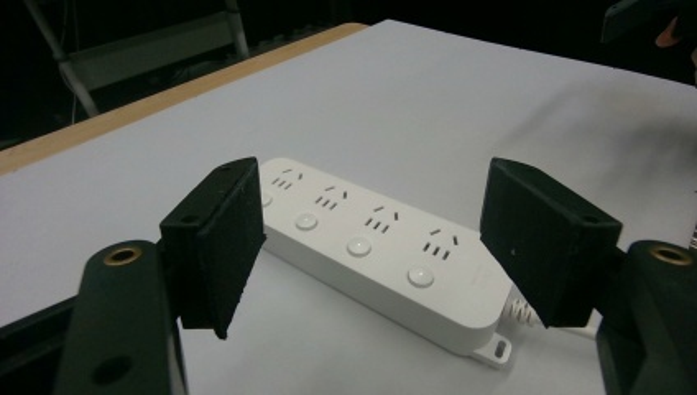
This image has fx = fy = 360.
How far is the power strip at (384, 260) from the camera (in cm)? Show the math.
Real size ≈ 7.4 cm
Opposite edges: (366, 305), (407, 204)
Size in pixels = √((407 − 366)² + (305 − 204)²) = 109 px
Depth = focal length × real size / size in pixels = 360 × 7.4 / 109 = 24.4 cm
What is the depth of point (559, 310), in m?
0.080
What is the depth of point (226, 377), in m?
0.198
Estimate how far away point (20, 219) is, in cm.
30.4
